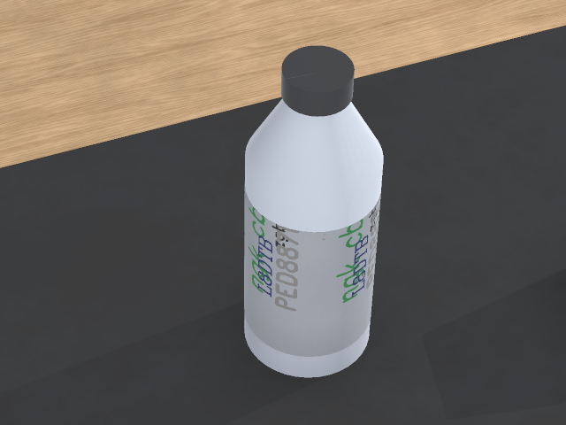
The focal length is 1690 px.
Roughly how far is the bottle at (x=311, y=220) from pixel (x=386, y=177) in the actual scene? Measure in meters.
Close to 0.18 m.
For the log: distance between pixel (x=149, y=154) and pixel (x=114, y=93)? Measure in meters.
roughly 1.00 m
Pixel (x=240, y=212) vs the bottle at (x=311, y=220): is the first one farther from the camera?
Yep
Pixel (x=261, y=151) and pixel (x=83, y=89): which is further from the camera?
Pixel (x=83, y=89) is further away.
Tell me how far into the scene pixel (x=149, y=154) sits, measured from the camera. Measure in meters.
The depth is 0.89 m.
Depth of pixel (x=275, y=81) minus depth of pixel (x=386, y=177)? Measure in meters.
Around 1.02 m, I think.
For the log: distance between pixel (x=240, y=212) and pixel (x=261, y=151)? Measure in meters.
Around 0.15 m, point to point.
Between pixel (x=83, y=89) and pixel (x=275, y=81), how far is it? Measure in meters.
~0.22 m
